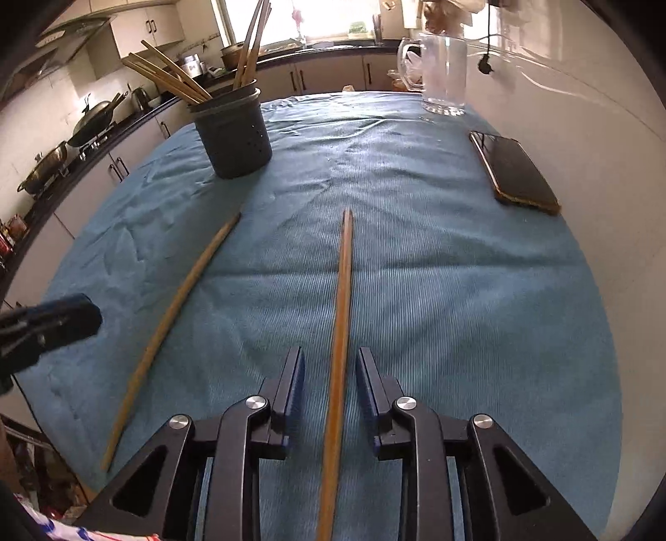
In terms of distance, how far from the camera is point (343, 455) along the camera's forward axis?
0.102 m

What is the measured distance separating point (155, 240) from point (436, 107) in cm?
46.4

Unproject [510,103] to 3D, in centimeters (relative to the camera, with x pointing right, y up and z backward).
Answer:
(39.8, 40.3, -33.9)

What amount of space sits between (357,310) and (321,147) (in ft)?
0.734

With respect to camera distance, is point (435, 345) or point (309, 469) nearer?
point (309, 469)

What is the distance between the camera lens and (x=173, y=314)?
0.160 m

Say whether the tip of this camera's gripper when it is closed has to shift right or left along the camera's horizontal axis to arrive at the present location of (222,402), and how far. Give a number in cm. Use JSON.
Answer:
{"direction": "left", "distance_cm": 6.0}

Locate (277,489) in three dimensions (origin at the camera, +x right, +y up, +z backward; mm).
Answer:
(-25, -99, -95)

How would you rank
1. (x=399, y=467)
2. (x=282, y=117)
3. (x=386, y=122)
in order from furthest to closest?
(x=282, y=117), (x=386, y=122), (x=399, y=467)

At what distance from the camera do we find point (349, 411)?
11.5 centimetres

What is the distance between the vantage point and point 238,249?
0.191 m

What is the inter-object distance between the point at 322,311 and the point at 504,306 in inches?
4.48

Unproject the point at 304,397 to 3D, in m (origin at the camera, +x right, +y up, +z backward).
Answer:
(-0.012, -0.056, -0.122)

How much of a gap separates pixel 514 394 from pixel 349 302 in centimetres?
11.1

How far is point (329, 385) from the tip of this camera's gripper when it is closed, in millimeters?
14

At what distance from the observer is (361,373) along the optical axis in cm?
10.3

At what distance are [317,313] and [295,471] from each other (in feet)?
0.292

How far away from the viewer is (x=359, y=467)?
0.098m

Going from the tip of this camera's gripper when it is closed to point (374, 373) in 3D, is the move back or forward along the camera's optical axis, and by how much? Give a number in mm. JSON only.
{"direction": "back", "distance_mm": 30}

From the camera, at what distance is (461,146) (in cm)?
25.2

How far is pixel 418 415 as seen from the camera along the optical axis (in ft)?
0.239

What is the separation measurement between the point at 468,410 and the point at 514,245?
131 millimetres

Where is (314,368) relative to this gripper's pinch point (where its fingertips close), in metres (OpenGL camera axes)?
(-0.009, -0.006, 0.000)

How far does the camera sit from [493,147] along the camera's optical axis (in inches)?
9.17

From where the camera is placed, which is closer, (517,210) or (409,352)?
(409,352)

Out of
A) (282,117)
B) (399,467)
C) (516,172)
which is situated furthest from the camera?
(282,117)

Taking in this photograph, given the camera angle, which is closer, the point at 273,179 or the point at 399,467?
the point at 399,467
